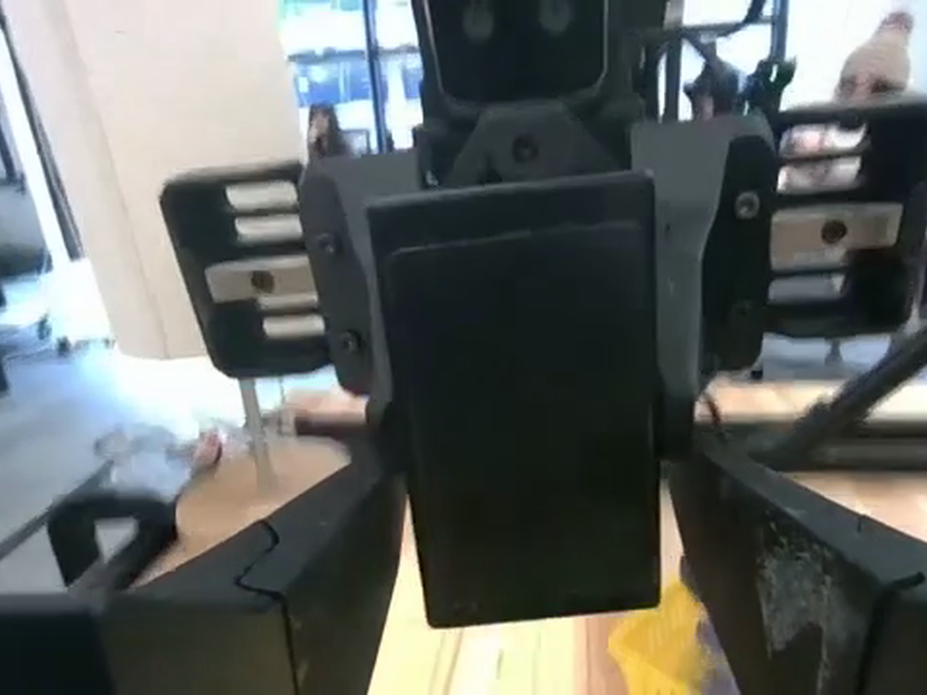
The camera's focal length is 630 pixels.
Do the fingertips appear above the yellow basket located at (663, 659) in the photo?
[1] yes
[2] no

1

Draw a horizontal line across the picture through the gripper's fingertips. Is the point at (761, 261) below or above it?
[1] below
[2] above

2

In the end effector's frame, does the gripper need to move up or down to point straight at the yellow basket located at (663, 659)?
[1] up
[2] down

2

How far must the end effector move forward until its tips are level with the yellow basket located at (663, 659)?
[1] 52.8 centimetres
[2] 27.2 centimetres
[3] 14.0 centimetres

3

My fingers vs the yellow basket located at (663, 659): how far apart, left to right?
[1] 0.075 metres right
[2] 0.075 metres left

1

